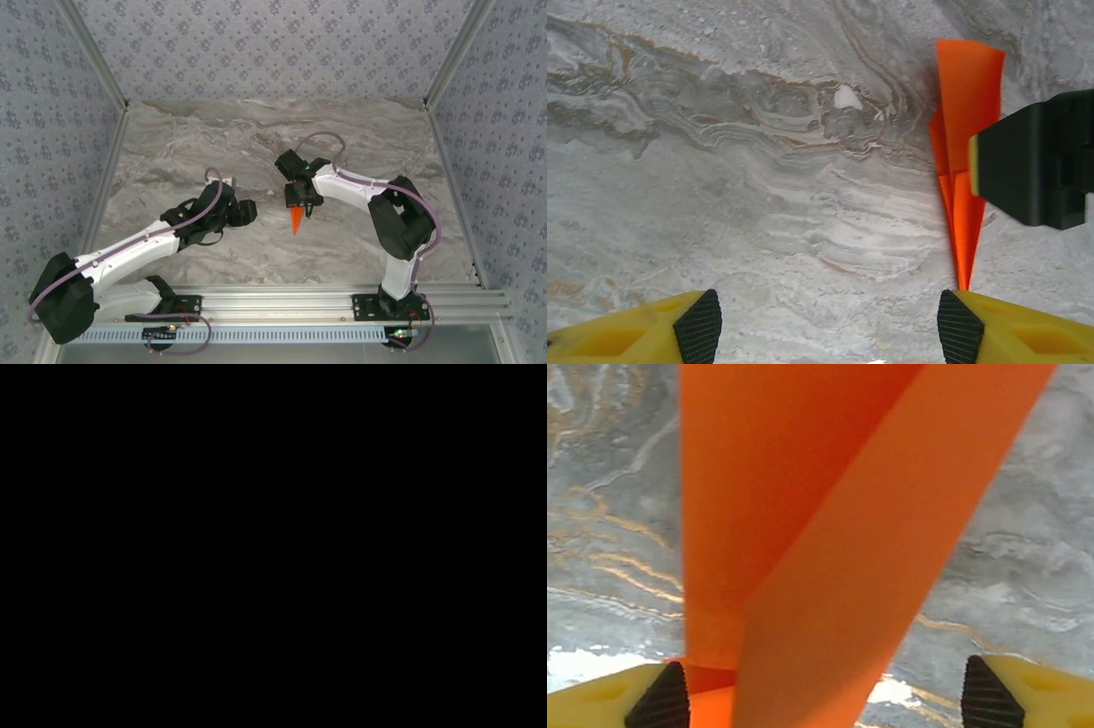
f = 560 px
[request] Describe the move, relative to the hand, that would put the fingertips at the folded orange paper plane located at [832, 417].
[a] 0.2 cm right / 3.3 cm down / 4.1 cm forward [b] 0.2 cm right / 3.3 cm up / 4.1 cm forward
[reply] b
